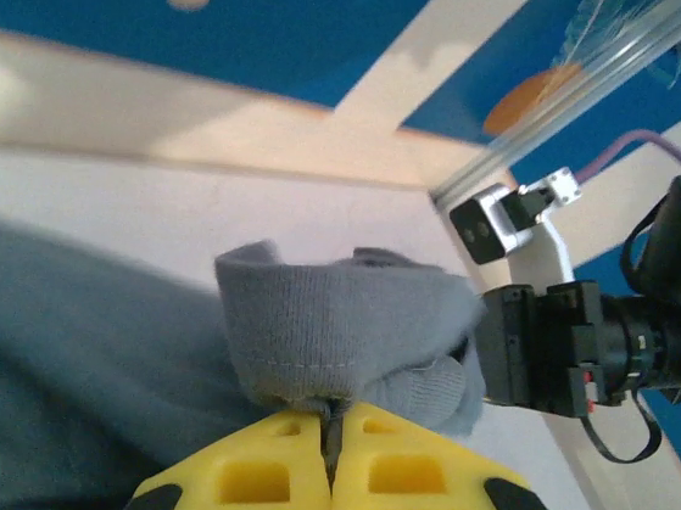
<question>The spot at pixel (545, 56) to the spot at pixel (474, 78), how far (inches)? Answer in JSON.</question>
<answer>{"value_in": 4.3}</answer>
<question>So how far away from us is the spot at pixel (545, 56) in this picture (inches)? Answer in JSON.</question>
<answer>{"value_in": 25.8}</answer>
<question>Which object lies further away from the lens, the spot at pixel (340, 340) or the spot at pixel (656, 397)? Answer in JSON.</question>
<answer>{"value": "spot at pixel (656, 397)"}</answer>
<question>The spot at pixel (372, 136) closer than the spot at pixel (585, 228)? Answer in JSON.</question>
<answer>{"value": true}</answer>
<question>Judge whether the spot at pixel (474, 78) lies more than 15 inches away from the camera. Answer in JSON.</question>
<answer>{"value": true}</answer>
